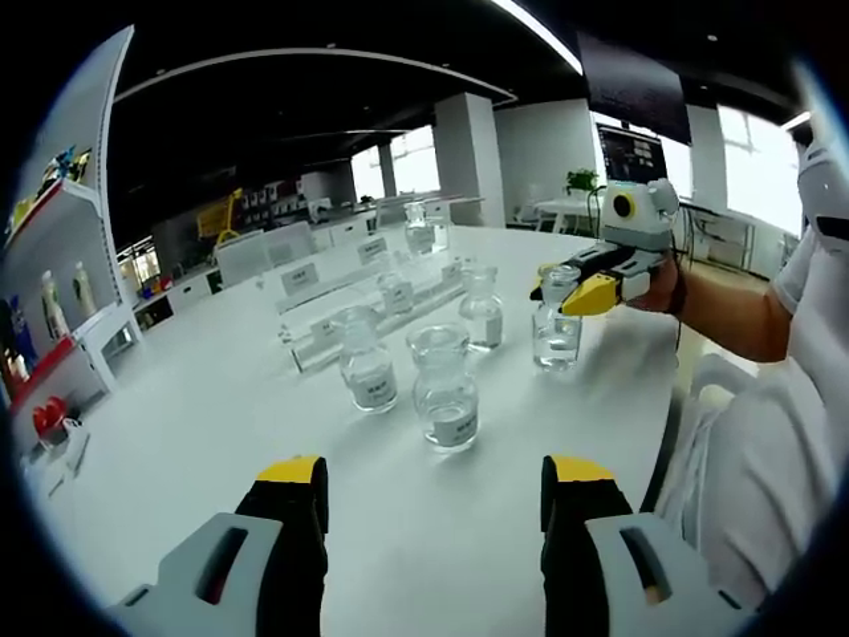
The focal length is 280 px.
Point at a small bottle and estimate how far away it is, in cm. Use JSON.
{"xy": [482, 312], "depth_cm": 28.8}
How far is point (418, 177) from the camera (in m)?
5.08
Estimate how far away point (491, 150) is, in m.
3.80
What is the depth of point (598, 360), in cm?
26.2
